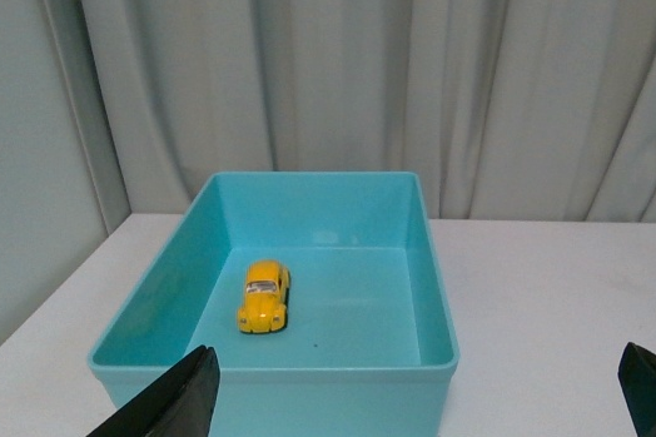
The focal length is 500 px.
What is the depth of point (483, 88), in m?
0.588
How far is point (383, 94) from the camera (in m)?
0.589
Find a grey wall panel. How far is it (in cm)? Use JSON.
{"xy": [24, 125], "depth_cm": 50.2}
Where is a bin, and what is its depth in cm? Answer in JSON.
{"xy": [437, 313], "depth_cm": 36.3}
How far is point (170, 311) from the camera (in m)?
0.438
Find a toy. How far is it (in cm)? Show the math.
Pixel: (264, 296)
Edge pixels: (243, 296), (287, 299)
Size in the image = √((287 − 243)² + (299 − 296)²) = 44 px
True size ≈ 4.2 cm
Depth = focal length × true size / size in the image = 500 × 4.2 / 44 = 47.7 cm
